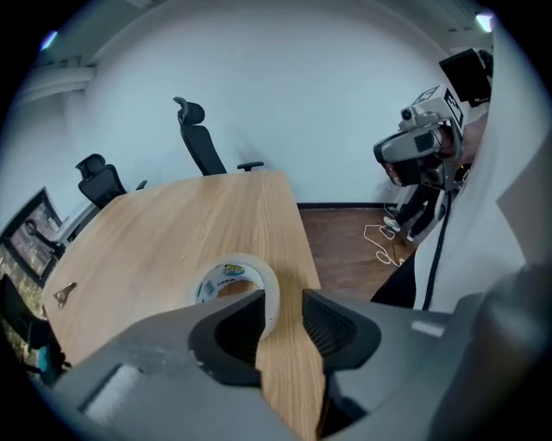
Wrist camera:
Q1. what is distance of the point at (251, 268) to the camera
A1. 15.5 centimetres.

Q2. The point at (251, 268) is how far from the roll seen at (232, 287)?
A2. 5.7 centimetres.

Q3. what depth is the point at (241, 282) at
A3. 18.3 centimetres.

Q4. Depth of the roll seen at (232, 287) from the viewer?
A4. 17.7 centimetres.

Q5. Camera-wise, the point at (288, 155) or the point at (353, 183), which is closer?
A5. The point at (288, 155).

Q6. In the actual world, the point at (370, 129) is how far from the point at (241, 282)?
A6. 169.2 centimetres.

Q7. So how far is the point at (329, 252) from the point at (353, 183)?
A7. 93.8 centimetres.

